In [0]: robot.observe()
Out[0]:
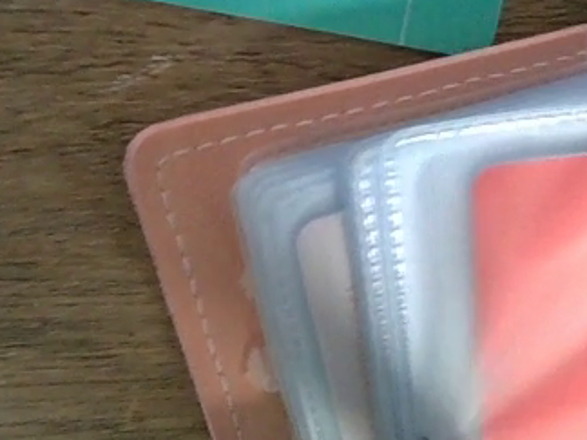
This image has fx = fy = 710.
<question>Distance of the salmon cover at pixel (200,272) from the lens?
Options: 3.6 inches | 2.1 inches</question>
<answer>3.6 inches</answer>
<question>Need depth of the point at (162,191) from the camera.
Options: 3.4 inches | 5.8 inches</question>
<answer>3.4 inches</answer>
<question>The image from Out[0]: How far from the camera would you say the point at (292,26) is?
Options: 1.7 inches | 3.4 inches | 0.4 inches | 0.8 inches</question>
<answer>3.4 inches</answer>
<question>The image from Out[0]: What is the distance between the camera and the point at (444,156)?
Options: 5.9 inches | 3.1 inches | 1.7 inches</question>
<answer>3.1 inches</answer>
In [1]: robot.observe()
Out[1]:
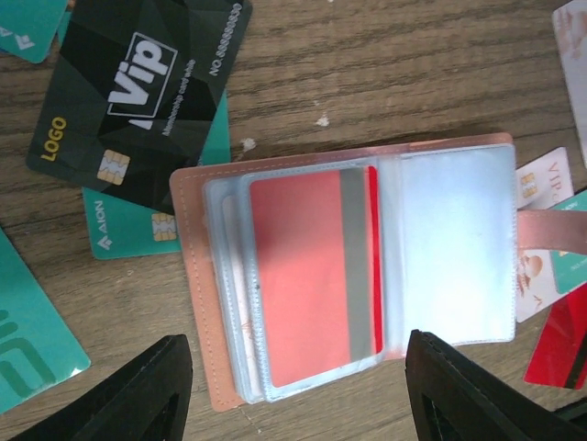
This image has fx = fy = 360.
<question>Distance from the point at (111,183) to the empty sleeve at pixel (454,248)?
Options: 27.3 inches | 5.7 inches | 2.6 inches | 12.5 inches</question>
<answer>5.7 inches</answer>
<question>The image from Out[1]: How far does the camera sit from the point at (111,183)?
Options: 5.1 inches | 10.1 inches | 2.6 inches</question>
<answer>5.1 inches</answer>
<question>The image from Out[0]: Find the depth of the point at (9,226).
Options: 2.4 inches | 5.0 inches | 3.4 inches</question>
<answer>3.4 inches</answer>
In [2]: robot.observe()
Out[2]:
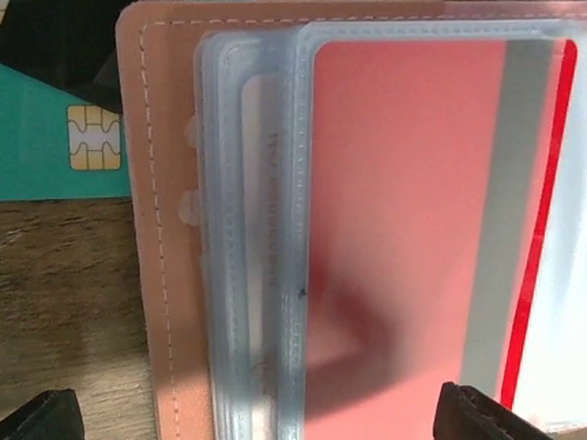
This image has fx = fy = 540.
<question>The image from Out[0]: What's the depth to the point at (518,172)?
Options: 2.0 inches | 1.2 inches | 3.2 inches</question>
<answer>3.2 inches</answer>
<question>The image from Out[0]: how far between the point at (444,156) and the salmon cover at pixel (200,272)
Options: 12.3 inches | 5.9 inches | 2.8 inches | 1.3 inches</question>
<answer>1.3 inches</answer>
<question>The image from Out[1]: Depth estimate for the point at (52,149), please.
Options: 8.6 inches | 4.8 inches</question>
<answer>4.8 inches</answer>
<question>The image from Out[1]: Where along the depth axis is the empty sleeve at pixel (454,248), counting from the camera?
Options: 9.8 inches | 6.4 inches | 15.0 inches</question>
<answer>6.4 inches</answer>
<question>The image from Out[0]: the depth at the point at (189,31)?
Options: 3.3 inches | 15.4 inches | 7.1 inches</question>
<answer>3.3 inches</answer>
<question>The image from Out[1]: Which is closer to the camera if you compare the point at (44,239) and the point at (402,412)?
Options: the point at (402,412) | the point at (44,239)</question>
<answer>the point at (44,239)</answer>
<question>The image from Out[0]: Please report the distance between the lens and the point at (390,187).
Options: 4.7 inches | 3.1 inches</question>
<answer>3.1 inches</answer>
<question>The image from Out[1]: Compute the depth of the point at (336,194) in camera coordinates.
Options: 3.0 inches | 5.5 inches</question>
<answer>5.5 inches</answer>
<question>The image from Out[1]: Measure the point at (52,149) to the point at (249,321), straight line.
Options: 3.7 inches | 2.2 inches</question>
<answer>3.7 inches</answer>
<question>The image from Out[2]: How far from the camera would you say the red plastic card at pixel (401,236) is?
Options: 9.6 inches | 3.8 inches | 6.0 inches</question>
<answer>3.8 inches</answer>
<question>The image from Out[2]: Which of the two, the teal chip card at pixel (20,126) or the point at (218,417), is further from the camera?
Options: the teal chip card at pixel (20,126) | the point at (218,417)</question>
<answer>the point at (218,417)</answer>
